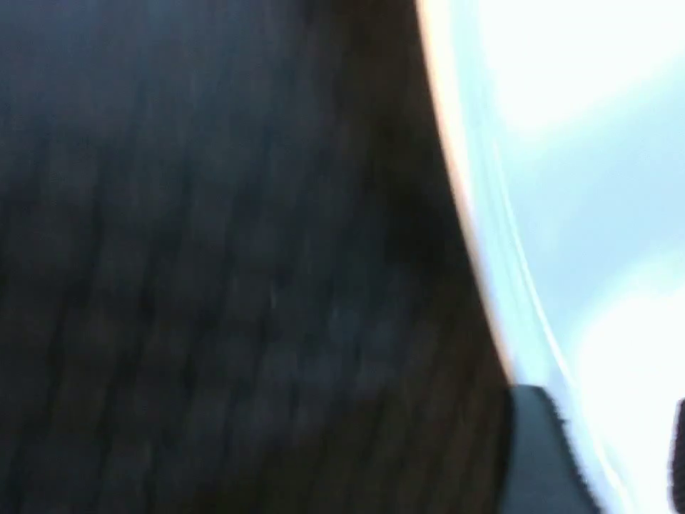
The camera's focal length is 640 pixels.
For this image, determine the depth of the point at 173,91. Report lengths in centimeters. A rough figure will do. Don't use digits.
ten centimetres
Could you estimate how far the point at 209,421 is from the camera, in centimeters? A rough figure will do. Don't use digits.
eleven centimetres
Hey, which is nearer the camera, the point at 504,128 or the point at 141,94?
the point at 141,94
How far off is the point at 173,91 from the point at 374,278, in centimeters? A rough figure will do. Don't use digits.
five centimetres
Quick one: depth of the point at 456,123, in centimeters? A rough figure will do. Don't use digits.
thirteen centimetres
